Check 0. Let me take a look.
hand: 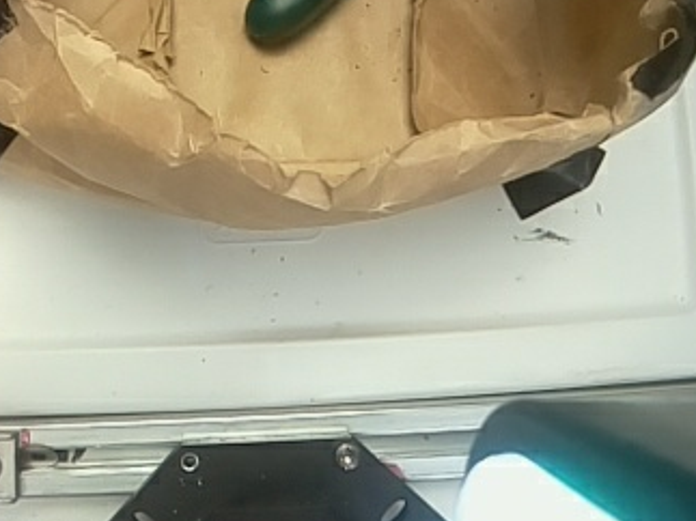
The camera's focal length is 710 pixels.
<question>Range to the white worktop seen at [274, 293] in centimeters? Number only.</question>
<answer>29</answer>
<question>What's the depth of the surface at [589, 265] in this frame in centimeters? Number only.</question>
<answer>31</answer>
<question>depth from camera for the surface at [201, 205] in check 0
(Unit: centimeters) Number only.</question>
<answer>18</answer>
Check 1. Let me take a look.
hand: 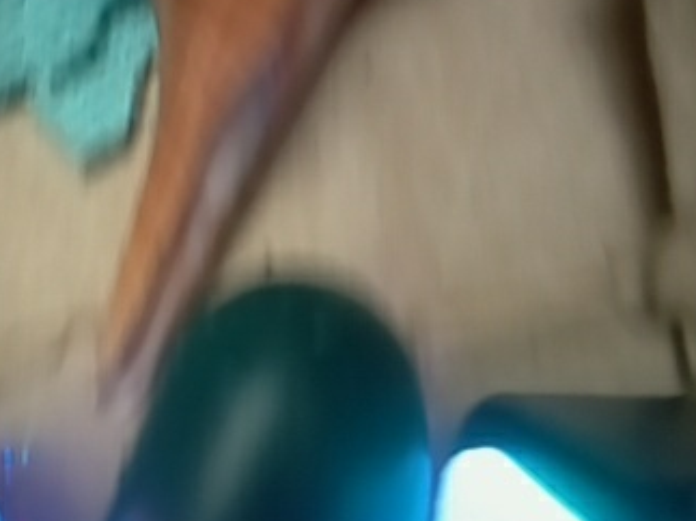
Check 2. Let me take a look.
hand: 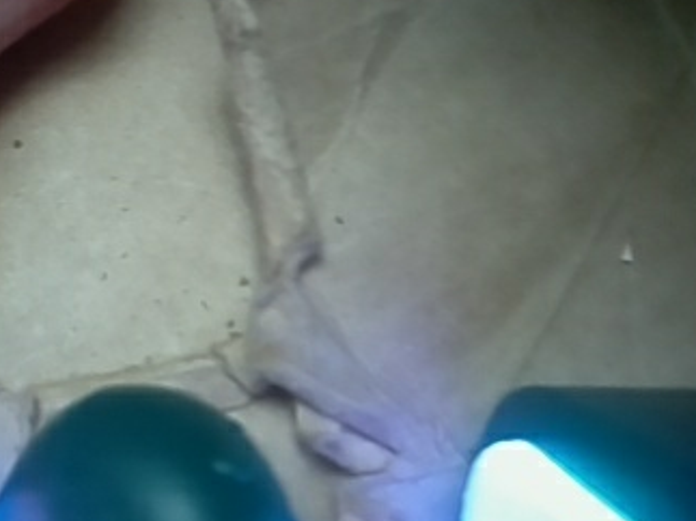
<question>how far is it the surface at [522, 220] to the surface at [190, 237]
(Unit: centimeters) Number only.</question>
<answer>3</answer>
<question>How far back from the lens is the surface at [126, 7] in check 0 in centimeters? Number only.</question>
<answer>28</answer>
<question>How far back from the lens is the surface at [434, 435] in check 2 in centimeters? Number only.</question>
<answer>7</answer>
